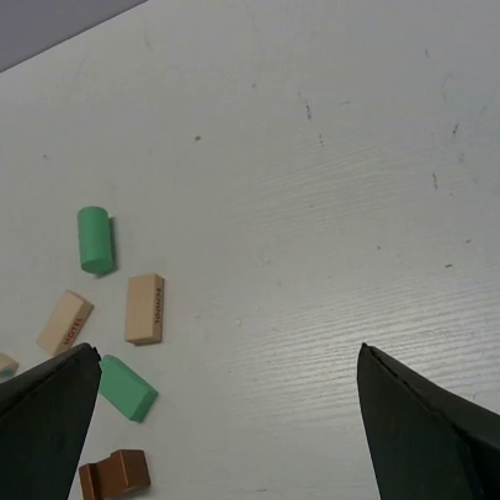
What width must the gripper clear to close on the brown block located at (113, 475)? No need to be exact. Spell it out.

Three centimetres.

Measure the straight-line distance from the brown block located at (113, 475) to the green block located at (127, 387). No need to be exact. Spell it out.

Seven centimetres.

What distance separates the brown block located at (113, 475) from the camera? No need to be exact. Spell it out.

Thirty-seven centimetres.

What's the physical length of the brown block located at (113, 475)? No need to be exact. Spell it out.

Five centimetres.

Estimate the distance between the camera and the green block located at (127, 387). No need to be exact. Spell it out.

Forty-one centimetres.

